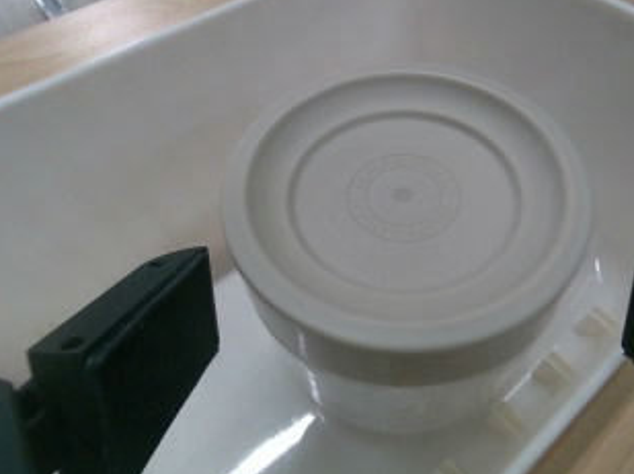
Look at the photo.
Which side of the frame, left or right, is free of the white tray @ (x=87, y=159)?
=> Right
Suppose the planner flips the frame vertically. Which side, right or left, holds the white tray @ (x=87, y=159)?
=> Left
